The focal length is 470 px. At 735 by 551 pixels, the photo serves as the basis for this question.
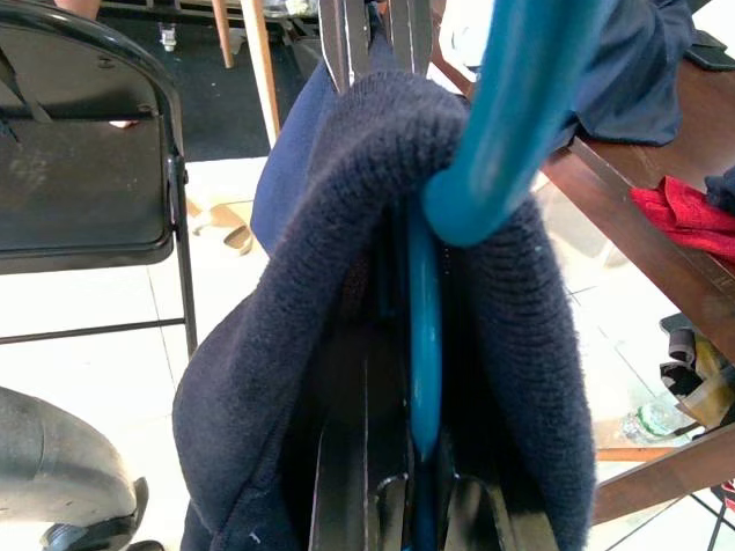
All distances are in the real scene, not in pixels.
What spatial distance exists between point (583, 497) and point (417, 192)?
4.7 cm

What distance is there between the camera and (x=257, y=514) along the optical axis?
3.07 inches

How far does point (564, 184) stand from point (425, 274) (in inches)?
23.53

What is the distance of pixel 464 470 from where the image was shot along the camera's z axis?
0.06 metres

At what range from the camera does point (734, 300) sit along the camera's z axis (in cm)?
45.1

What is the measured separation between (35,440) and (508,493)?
18.00 inches

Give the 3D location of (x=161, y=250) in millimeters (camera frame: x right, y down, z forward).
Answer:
(-315, -39, 715)

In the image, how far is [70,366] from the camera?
3.198 feet

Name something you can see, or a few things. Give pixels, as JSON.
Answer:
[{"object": "blue hanger", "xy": [430, 347]}]

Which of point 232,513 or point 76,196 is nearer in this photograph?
point 232,513

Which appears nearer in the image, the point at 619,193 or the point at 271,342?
the point at 271,342

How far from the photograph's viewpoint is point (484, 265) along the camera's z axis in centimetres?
5.7

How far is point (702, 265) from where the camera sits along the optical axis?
46.9 centimetres

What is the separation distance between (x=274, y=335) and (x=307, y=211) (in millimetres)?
17

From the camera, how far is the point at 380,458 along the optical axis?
6.1 cm

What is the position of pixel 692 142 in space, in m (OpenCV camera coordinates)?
(0.417, -0.170, 0.598)

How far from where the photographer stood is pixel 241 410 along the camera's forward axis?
0.228 feet

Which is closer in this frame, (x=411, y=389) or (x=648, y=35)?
(x=411, y=389)
